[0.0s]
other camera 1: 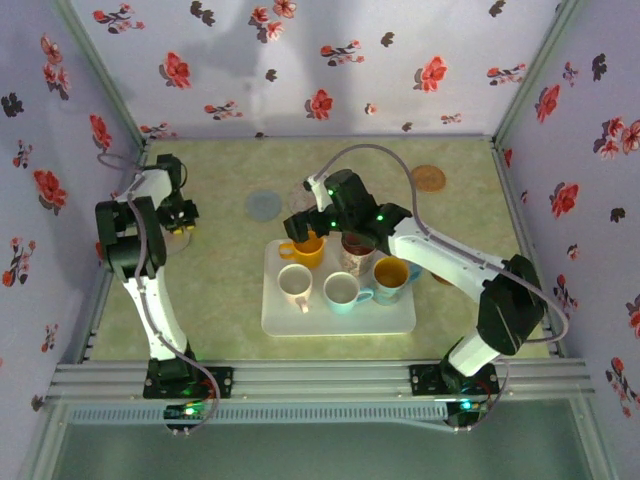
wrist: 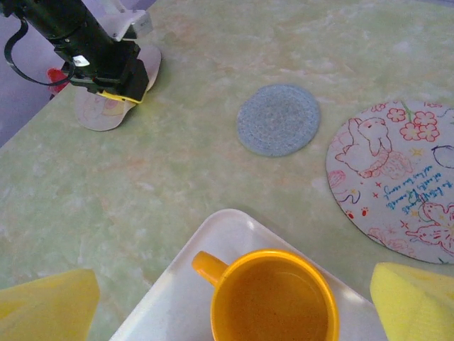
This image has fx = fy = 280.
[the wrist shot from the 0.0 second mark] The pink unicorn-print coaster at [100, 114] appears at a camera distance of 447 mm.
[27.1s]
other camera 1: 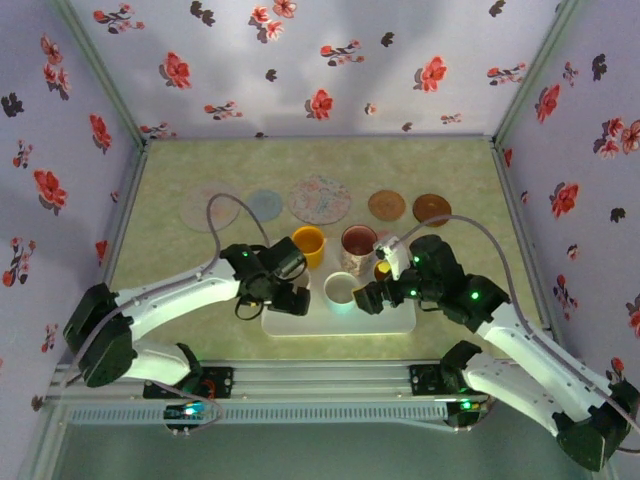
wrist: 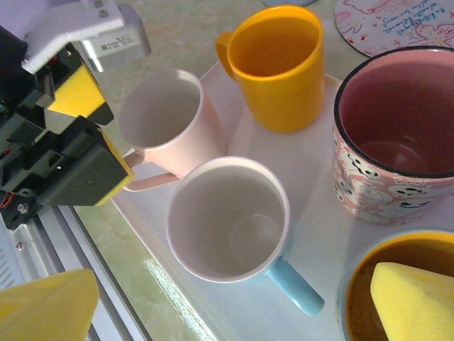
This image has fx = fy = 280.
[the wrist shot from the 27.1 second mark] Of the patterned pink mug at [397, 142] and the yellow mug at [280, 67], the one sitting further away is the yellow mug.
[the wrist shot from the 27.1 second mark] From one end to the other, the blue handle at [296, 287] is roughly 34 mm.
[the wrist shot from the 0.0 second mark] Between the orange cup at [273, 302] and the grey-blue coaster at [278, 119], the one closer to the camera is the orange cup.
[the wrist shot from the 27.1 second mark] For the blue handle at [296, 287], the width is 13 mm.
